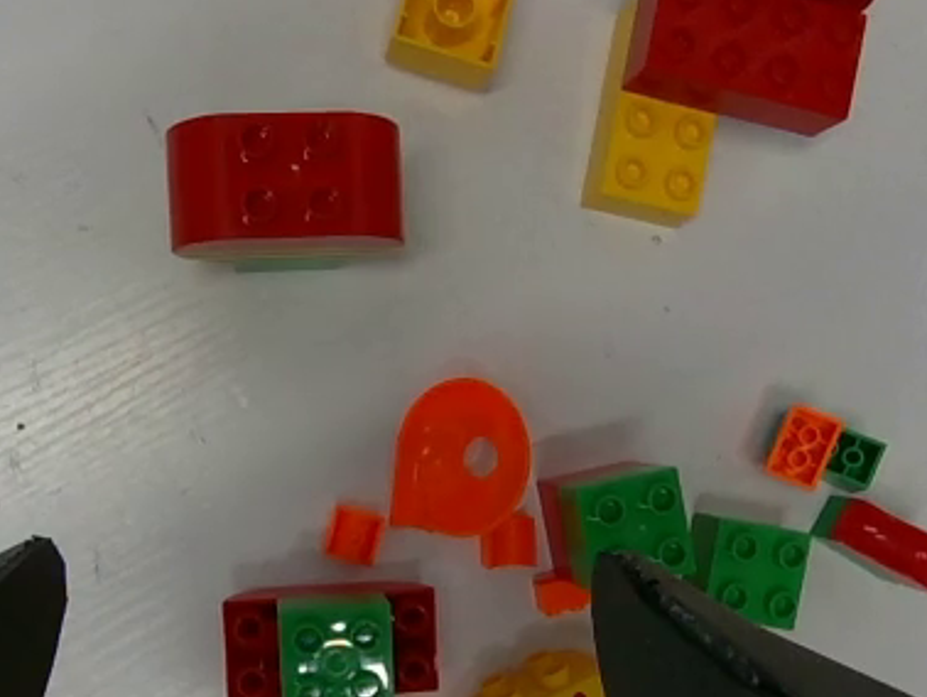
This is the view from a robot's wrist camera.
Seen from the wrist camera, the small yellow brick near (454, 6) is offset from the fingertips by 31 mm right.
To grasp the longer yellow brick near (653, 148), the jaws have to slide right.
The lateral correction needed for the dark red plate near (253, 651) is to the left.
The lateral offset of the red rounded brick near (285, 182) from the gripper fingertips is 15 mm left.
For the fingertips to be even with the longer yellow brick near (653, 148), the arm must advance 177 mm.
